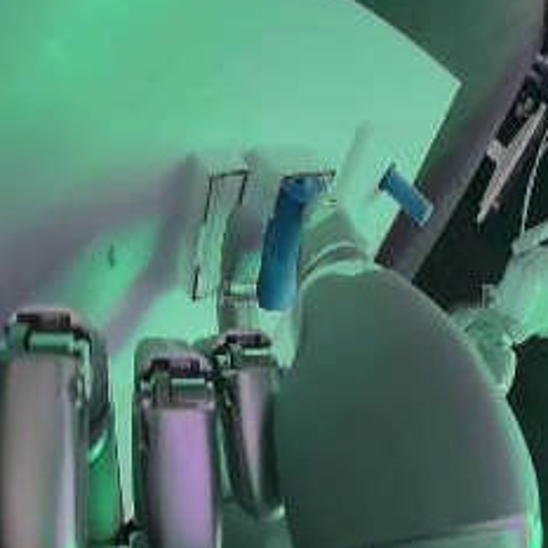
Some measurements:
**Question:** Need to know the nearer one: the surface at column 142, row 226 or the task board @ column 41, row 71. Answer in a sentence.
**Answer:** Looking at the surface at column 142, row 226 and the task board @ column 41, row 71, what sits nearer the lens is the task board @ column 41, row 71.

**Question:** Guess how far the surface at column 19, row 210 is from the lens. Report lengths in millimetres. Answer in a sentence.
**Answer:** The distance between the lens and the surface at column 19, row 210 is 82 mm.

**Question:** What's the range from the camera to the surface at column 478, row 55 in millimetres? Answer in a sentence.
**Answer:** Looking through the camera, the surface at column 478, row 55 is about 272 mm away.

